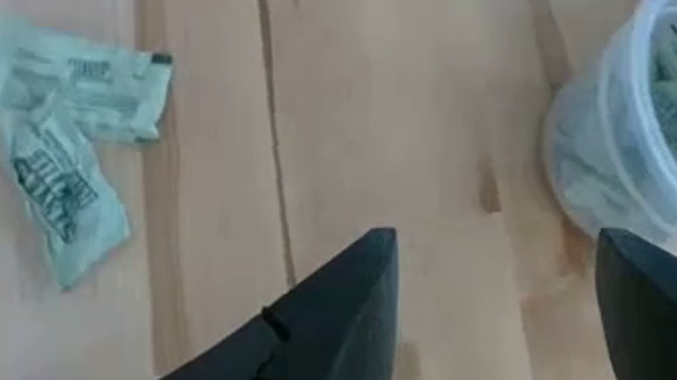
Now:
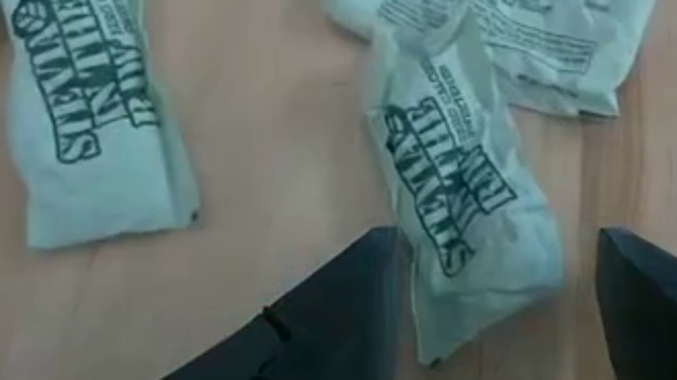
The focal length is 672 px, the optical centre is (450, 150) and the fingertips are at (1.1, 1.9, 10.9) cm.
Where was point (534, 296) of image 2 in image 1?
[115, 244]
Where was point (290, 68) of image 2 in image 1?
out of view
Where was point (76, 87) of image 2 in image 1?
out of view
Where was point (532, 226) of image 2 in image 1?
[109, 209]
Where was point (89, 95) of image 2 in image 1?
out of view
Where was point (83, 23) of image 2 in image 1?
out of view
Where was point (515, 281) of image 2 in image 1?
[102, 239]
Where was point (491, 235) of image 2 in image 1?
[87, 218]
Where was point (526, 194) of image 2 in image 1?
[104, 192]
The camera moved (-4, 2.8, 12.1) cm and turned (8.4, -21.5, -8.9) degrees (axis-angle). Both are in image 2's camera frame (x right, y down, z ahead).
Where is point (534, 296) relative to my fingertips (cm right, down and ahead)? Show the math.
In image 1: (115, 244)
Lens distortion: small
Corrected for the turn = (115, 244) rotated by (-8.4, 21.5, 8.9) degrees = (370, 301)
Disparity in x = 370 - 534 = -164 px
Pixels from centre = 370 - 450 = -80 px
Depth = (focal length × move right - pixels from centre × move ahead) / disparity = (672 × (-4) - (-80) × 12.1) / (-164) = (-2688 - (-968)) / (-164) = -1720 / (-164) = 10.5 cm
Right of the camera = (x - centre x) × depth / focal length = (534 - 450) × 10.5 / 672 = 1.3 cm
Down from the camera = (y - centre y) × depth / focal length = (296 - 150) × 10.5 / 672 = 2.3 cm
From the fingertips = (right, down, depth) - fingertips = (1.3, 2.3, 10.5) - (1.1, 1.9, 10.9) = (0.2, 0.4, -0.4) cm
If I closed now, would that point be between the fingertips? yes
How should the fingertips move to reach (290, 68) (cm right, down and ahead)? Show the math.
In image 1: out of view, so can't triangulate
Depth by eye ≈ 12.2 cm
Right of the camera = (x - centre x) × depth / focal length = (290 - 450) × 12.2 / 672 = -2.9 cm
Down from the camera = (y - centre y) × depth / focal length = (68 - 150) × 12.2 / 672 = -1.5 cm
From the fingertips = (right, down, depth) - fingertips = (-2.9, -1.5, 12.2) - (1.1, 1.9, 10.9) = (-4.0, -3.4, 1.3) cm
If I closed now, would that point be between the fingertips? no
